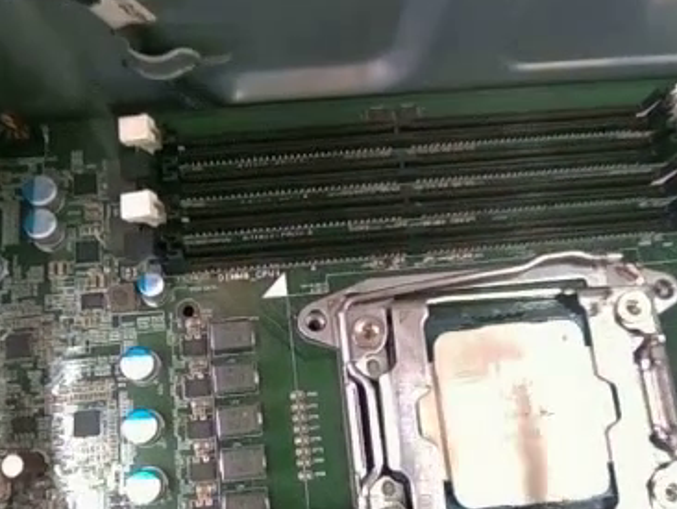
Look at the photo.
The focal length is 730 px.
Query: How far off is the cpu seen at (524,409) from whoever took this picture? (Unit: meters) Format: JSON
Result: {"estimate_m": 0.181}
Query: Depth of the motherboard seen at (54,371) from the viewer? (Unit: meters) Format: JSON
Result: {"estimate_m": 0.182}
Query: is the camera less than 0.08 metres away from pixel (459,476)
Format: JSON
Result: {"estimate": false}
